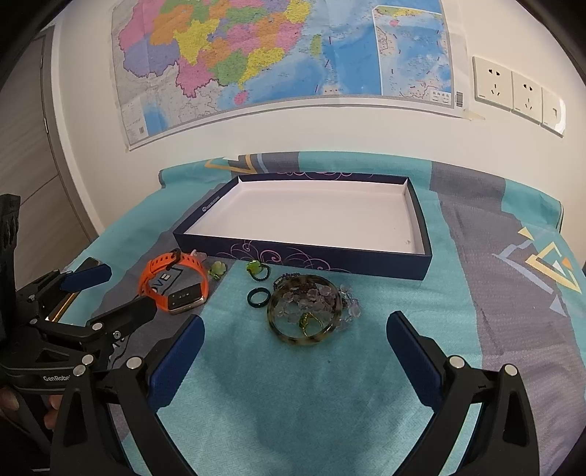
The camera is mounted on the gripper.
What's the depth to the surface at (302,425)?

~11.4 cm

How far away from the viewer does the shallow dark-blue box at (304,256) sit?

~21.6 cm

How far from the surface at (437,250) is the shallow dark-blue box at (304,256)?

~15.4 cm

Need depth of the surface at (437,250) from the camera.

~21.9 cm

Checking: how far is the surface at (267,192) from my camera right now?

~37.4 cm

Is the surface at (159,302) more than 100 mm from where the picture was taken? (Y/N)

Y

